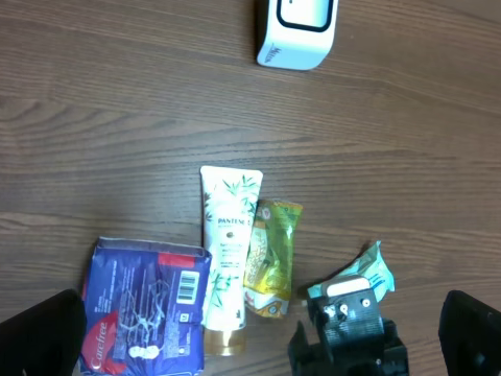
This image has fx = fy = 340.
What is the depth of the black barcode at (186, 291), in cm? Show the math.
True size ≈ 3.3 cm
Edges: (185, 303), (190, 271)
Size in pixels = √((190 - 185)² + (303 - 271)²) = 32 px
Distance from the camera = focal length × true size / size in pixels = 340 × 3.3 / 32 = 35.1 cm
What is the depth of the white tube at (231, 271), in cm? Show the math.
True size ≈ 21.4 cm
Edges: (231, 168), (231, 354)
Size in pixels = 354 - 168 = 186 px
Distance from the camera = focal length × true size / size in pixels = 340 × 21.4 / 186 = 39.1 cm
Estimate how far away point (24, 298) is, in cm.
35.2
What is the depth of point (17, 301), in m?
0.35
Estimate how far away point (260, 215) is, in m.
0.41
